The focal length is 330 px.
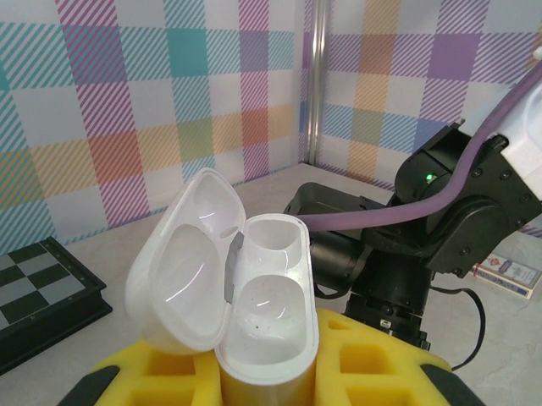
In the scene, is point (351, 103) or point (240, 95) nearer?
point (240, 95)

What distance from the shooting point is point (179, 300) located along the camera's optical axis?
0.06 meters

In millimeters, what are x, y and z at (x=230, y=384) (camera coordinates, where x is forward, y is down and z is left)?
(61, 33, 7)

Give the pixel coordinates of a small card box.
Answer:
[506,272]

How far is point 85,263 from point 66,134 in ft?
0.71

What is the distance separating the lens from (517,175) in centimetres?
19.5

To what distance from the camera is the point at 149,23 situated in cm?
58.9

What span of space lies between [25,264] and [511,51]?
34.82 inches

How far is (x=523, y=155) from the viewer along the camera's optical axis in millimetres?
191

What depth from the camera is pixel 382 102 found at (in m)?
0.82

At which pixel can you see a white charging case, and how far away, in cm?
(267, 321), 7.3 cm

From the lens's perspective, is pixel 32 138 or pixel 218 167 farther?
pixel 218 167

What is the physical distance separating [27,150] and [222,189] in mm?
563

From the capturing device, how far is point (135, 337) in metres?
0.39

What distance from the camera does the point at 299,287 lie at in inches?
3.04

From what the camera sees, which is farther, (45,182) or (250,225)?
(45,182)

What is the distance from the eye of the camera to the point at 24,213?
543 mm

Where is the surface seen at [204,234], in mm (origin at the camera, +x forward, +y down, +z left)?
(81, 7, 15)

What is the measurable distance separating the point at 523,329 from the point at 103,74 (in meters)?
0.72

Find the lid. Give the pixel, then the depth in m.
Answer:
(182, 271), 0.067 m
